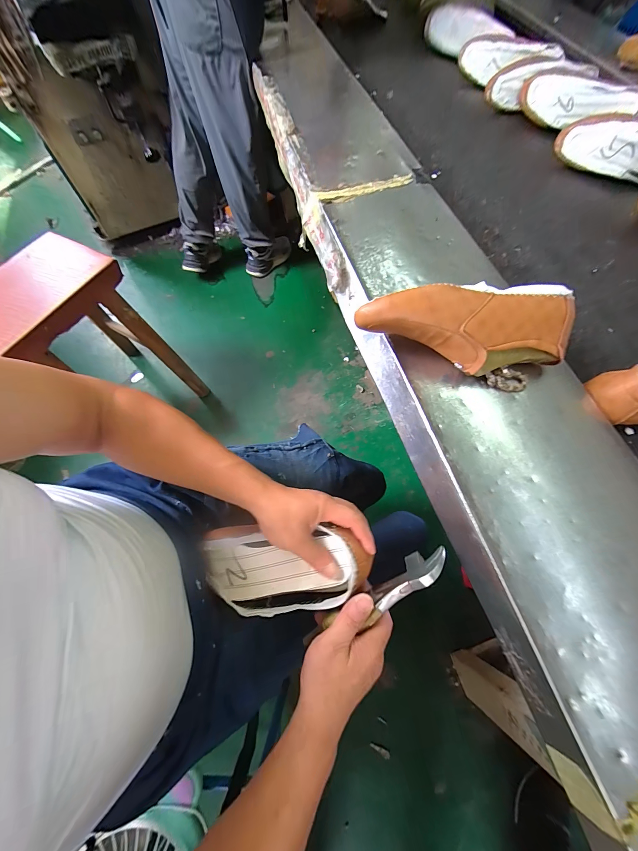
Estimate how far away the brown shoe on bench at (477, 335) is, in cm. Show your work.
Endpoints: (355, 324), (573, 324)
Physical size ≈ 27.0 cm
Apparent size = 573 - 355 = 218 px
Focal length ≈ 300 px
Distance = focal length * physical size / apparent size = 300 * 27.0 / 218 = 37.2 cm
